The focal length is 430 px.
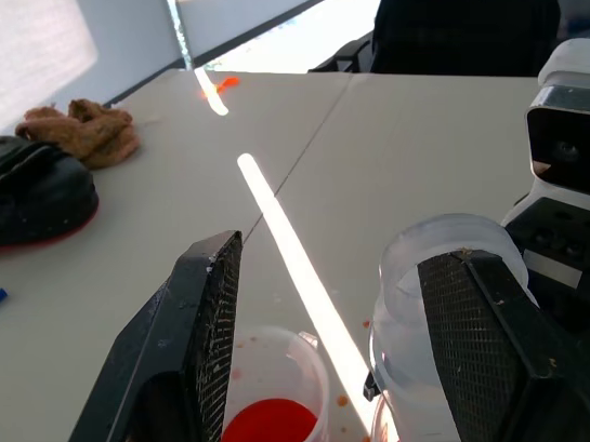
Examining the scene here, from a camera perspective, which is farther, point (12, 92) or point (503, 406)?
point (12, 92)

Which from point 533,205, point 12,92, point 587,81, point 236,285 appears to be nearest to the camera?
point 236,285

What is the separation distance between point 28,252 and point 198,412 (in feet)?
1.575

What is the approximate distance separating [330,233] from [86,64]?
2.427 feet

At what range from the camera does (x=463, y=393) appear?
3.22 inches

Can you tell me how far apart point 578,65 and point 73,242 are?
1.554 feet

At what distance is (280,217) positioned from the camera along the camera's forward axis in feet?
1.478

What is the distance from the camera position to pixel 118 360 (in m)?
0.062

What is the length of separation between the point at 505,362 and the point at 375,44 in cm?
132.3

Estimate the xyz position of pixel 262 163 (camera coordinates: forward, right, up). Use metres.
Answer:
(0.539, -0.041, 0.073)

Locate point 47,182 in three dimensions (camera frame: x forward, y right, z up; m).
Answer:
(0.455, -0.268, 0.042)

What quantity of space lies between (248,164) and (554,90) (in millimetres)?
432

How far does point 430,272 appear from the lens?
0.297ft

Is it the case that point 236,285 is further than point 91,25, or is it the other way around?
point 91,25

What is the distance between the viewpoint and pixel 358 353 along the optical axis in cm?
31.5

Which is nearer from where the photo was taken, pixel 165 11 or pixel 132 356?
pixel 132 356

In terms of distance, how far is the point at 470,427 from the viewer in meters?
0.078

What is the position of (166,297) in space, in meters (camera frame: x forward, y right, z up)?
(0.069, -0.021, -0.012)

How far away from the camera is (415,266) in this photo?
10.7cm

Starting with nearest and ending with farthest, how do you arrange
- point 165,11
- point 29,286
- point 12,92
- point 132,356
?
1. point 132,356
2. point 29,286
3. point 12,92
4. point 165,11

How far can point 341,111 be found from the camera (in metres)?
0.629

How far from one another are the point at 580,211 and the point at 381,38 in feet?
3.995

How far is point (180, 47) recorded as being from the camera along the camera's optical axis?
113.2cm
